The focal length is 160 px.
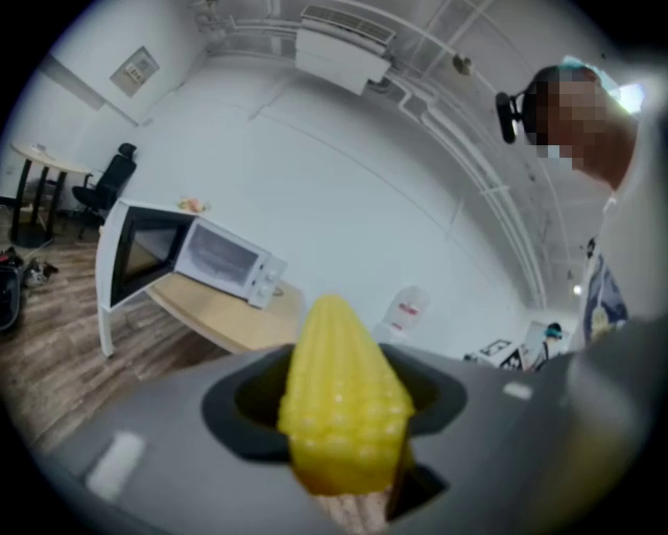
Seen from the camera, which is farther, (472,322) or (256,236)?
(472,322)

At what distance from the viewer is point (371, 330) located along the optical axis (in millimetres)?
1574

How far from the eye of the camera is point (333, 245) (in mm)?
1441

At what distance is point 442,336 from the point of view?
1.81 m

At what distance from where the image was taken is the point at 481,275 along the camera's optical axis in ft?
6.31

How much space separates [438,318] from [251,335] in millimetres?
2117

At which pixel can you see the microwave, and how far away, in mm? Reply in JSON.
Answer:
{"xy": [224, 260], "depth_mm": 604}

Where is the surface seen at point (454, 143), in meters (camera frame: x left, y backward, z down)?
(-1.234, -1.144, -1.285)

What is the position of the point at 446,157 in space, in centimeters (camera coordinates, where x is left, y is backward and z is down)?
(-154.5, -166.3, -154.1)

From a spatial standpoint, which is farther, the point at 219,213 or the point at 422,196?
the point at 422,196

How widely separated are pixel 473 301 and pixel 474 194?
1.62 meters

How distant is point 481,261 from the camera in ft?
6.24

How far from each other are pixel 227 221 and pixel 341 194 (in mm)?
1099

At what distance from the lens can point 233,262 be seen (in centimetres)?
61.5

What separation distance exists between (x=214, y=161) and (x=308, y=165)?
37.94 inches

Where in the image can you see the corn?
[343, 409]

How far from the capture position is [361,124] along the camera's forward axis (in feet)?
4.66

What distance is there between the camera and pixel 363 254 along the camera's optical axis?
150.3 centimetres

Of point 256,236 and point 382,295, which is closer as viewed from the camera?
point 256,236
